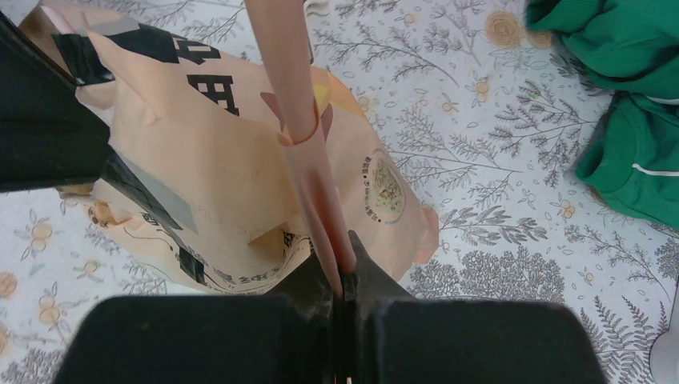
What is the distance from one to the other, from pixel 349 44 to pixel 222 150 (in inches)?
8.98

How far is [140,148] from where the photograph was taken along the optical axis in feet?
0.362

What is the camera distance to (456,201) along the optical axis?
310mm

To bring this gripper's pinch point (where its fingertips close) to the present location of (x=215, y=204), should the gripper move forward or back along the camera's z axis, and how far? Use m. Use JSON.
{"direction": "back", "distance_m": 0.028}

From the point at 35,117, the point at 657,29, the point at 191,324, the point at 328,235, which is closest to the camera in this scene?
the point at 191,324

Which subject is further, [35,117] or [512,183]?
[512,183]

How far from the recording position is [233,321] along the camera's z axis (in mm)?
32

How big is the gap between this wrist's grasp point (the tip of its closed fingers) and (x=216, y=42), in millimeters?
227

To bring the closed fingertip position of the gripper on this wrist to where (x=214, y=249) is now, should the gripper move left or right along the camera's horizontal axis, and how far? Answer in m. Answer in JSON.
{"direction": "left", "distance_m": 0.047}

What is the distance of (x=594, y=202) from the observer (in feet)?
1.097

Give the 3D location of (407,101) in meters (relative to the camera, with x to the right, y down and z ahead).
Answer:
(0.058, -0.085, 0.312)

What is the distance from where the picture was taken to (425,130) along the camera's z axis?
0.312 m

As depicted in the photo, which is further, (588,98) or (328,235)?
(588,98)

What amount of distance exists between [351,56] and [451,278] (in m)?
0.215

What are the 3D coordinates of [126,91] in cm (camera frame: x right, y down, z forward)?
(-7.0, -3.4, 11.1)

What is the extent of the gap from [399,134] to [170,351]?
0.292 metres

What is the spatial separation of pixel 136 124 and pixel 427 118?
0.830ft

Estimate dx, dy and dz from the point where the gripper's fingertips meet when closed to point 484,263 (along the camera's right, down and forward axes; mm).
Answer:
(127, 42, 160)

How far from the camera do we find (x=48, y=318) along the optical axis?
248mm

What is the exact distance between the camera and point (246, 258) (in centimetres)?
13.3

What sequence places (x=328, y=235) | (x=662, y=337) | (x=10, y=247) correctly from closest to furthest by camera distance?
(x=328, y=235) → (x=10, y=247) → (x=662, y=337)

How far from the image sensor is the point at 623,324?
327 mm

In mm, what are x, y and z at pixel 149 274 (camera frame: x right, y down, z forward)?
(-148, 59, 262)

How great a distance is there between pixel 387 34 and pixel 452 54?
65mm

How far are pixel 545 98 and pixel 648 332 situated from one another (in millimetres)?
246

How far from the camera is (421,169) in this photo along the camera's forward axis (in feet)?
1.009

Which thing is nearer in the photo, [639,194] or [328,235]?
[328,235]
